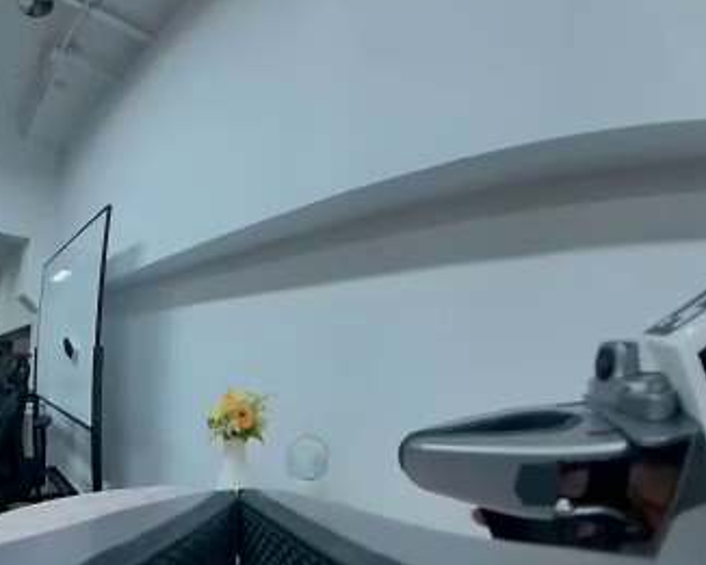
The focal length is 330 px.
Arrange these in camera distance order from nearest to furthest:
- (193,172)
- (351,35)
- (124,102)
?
(351,35) → (193,172) → (124,102)

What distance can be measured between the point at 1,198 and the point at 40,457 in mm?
2244

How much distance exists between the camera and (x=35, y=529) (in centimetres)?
31.1

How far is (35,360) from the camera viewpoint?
4.439 feet

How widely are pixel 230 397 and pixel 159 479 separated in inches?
37.78

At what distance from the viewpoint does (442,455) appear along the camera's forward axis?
158 mm

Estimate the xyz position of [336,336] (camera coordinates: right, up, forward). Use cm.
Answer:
(-3.8, -13.7, 84.3)

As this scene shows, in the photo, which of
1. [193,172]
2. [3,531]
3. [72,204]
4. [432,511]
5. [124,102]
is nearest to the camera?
[3,531]

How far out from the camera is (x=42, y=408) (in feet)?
4.387

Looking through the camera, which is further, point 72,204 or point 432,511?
point 72,204

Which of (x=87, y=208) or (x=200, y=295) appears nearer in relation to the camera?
(x=200, y=295)

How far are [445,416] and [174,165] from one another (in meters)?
1.229

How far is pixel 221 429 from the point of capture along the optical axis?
562 mm

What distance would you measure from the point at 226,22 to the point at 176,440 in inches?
68.92

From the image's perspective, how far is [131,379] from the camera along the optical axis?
1.260m

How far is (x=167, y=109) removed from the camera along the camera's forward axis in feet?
4.074

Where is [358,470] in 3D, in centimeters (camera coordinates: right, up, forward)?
(3.6, -44.9, 73.7)

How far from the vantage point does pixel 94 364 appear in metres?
0.873

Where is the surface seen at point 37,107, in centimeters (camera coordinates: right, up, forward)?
(-229.3, 154.4, 166.0)

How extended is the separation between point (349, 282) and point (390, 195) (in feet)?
0.770

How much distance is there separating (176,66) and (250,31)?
0.531m

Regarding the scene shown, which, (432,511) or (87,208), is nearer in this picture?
(432,511)

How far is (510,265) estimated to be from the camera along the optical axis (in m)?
0.706
